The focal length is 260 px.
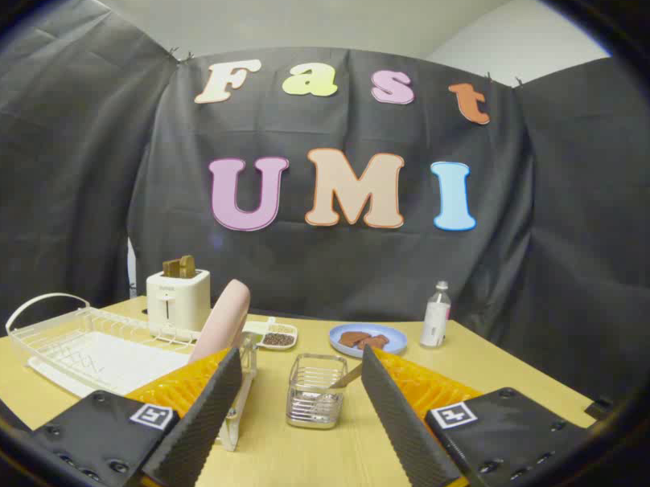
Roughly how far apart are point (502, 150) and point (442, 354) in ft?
3.582

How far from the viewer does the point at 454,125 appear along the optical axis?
1.001m

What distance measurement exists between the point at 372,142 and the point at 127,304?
45.09 inches

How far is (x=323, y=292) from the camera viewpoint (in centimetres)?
98.8

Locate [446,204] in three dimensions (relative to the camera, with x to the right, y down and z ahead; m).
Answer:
(0.509, -0.188, 1.006)

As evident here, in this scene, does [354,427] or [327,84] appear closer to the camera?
[354,427]

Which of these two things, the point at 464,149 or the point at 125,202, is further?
the point at 464,149

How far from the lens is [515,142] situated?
0.957m

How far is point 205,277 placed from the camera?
640 millimetres

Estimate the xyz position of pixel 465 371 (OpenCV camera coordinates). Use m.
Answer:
(0.301, 0.306, 0.434)

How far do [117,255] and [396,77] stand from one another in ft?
5.002

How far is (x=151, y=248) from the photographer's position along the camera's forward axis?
33.89 inches

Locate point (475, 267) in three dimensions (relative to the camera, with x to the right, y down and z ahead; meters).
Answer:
(0.627, 0.108, 0.962)

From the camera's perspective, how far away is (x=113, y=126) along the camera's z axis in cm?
66.1

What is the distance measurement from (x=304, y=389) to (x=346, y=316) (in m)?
0.716

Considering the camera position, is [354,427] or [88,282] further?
[88,282]

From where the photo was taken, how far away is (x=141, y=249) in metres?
0.847

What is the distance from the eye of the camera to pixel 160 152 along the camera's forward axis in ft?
2.778

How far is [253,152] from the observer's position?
3.079 ft

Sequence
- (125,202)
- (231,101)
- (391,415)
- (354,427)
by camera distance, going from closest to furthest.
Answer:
(391,415)
(354,427)
(125,202)
(231,101)

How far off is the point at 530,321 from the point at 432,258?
578mm

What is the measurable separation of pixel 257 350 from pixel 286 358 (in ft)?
0.237

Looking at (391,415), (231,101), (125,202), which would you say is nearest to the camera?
(391,415)
